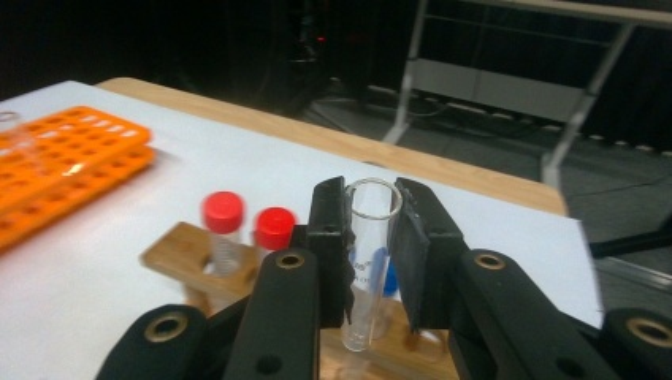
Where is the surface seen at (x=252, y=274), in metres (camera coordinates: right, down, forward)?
(-0.047, 0.048, 0.198)

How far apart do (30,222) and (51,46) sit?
1.184 meters

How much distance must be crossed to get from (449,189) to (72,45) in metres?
1.418

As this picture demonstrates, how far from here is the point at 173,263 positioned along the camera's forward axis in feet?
0.646

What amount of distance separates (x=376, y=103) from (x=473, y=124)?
568 millimetres

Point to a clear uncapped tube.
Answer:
[368, 262]

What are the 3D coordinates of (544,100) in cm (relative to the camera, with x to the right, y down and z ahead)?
(91.0, -39.1, 148.2)

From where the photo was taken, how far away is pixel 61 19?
3.768ft

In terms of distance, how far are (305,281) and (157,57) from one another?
1747mm

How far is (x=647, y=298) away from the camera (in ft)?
3.438

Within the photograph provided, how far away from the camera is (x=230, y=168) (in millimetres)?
420

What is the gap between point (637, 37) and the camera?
5.071 feet

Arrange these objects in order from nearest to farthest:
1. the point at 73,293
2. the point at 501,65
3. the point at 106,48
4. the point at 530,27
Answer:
the point at 73,293
the point at 106,48
the point at 530,27
the point at 501,65

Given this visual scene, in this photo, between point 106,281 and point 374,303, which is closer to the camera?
point 374,303

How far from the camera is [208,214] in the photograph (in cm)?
16.6

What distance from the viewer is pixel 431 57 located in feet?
5.931

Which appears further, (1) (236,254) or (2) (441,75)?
(2) (441,75)

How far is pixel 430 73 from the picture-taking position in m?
1.618
